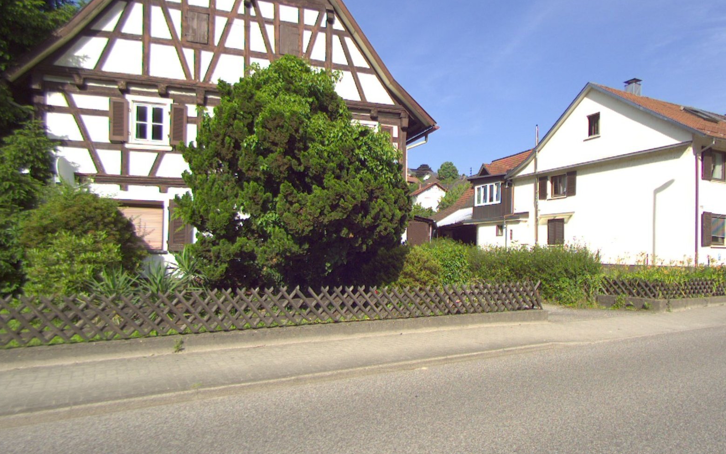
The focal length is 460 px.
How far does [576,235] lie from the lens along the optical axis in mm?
22469

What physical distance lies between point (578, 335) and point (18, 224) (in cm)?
1011

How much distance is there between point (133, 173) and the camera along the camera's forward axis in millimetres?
10998

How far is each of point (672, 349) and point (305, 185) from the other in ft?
20.5

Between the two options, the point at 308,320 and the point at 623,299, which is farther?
the point at 623,299

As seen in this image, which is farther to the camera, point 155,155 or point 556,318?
point 155,155

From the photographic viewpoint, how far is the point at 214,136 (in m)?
7.12

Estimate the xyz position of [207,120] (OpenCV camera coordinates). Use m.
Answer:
(-2.55, -1.67, 7.65)

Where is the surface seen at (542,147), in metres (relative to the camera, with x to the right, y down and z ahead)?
(9.75, -4.17, 24.76)

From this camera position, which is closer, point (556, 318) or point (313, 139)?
point (313, 139)

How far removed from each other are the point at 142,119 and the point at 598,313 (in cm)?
1292

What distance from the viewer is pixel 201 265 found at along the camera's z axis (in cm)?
777

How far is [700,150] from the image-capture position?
1812cm

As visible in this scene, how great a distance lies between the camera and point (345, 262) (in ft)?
30.4

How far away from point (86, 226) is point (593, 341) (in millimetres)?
9156

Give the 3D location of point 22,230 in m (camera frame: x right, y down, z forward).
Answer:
(-6.12, 0.05, 8.42)

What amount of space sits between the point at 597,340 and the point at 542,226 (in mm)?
18362

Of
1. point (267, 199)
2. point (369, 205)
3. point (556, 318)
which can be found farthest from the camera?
point (556, 318)

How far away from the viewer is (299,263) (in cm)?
905

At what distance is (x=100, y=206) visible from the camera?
914 cm

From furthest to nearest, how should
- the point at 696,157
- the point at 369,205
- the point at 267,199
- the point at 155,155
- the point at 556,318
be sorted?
the point at 696,157, the point at 155,155, the point at 556,318, the point at 267,199, the point at 369,205

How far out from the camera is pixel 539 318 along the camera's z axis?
29.1 ft

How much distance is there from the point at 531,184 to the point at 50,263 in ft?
76.1
